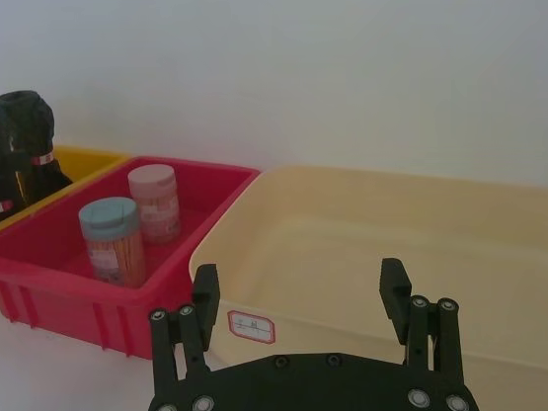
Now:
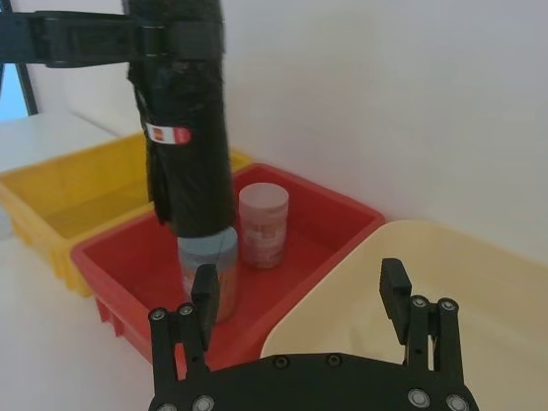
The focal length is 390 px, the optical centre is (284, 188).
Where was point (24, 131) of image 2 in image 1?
out of view
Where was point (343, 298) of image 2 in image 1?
[241, 235]
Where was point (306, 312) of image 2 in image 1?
[213, 242]
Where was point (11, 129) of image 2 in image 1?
out of view
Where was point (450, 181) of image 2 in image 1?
[301, 127]
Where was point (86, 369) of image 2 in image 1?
[8, 364]
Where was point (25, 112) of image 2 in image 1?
out of view
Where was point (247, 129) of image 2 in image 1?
[118, 129]
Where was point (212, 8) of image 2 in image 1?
moved
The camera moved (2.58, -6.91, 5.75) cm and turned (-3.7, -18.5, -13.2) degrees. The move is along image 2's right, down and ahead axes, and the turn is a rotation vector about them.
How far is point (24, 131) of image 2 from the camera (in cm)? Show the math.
In image 1: out of view, so can't triangulate
Depth ≈ 68.8 cm
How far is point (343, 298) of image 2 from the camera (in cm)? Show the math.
In image 1: (241, 235)
Lens distortion: small
With the camera's turn undone = (241, 235) rotated by (3.7, 18.5, 13.2) degrees = (360, 214)
Parallax in y = 214 - 298 = -84 px
Pixels from centre = 214 - 188 = 26 px
Depth = (focal length * move down - pixels from centre * move ahead) / parallax = (390 * (-6.91) - 26 * 5.75) / (-84) = (-2694.9 - 149.5) / (-84) = -2844.4 / (-84) = 33.9 cm
